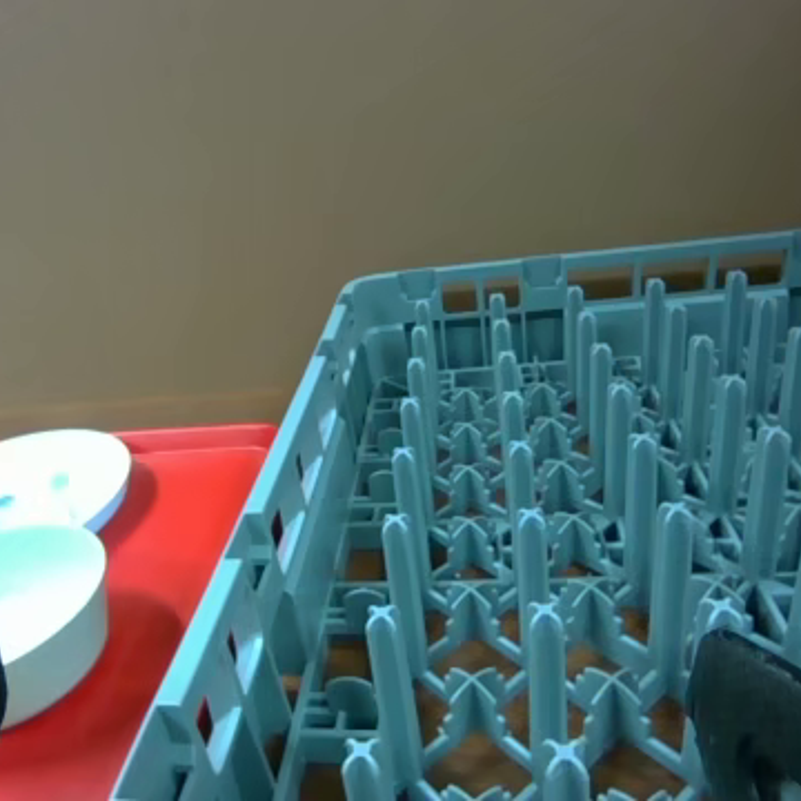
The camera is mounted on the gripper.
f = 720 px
1. Operator question: is the red serving tray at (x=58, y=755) to the gripper's left in this view?
Yep
2. Is the gripper going to be short of the red serving tray even after moving 10 cm in the direction it points?
Yep
